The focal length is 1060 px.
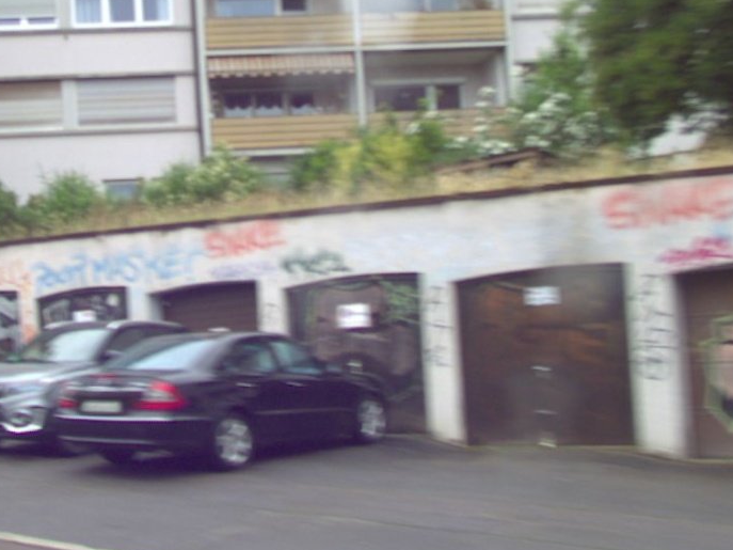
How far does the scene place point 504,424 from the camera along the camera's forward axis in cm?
1388

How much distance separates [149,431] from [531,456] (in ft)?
17.3

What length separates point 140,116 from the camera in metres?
29.5

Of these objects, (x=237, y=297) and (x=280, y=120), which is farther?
(x=280, y=120)

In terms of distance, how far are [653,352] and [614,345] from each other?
45 centimetres

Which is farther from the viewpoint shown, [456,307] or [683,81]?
[683,81]

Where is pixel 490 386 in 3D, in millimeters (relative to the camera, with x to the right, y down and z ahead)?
(1471, 1362, 13962)

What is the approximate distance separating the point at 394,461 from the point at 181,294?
16.5ft

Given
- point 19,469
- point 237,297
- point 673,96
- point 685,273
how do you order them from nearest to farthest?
1. point 19,469
2. point 685,273
3. point 237,297
4. point 673,96

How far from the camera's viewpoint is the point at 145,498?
986cm

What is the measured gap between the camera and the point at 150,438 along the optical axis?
1023cm

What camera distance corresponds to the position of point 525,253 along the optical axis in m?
13.7

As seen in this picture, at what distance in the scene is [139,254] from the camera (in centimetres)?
1668

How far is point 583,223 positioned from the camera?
13446mm

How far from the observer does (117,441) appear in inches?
411

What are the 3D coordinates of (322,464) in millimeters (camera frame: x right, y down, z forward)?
(-521, 2112, 12347)

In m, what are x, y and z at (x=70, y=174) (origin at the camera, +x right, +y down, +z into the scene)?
(-8.12, -2.74, 28.69)

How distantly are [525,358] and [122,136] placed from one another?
18.3 m

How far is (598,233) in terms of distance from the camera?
13361mm

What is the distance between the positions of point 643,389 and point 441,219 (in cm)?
318

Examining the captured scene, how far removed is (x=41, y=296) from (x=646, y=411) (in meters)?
9.90

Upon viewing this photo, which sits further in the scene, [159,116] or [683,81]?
[159,116]

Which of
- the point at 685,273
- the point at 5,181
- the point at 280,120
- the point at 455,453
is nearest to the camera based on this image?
the point at 685,273
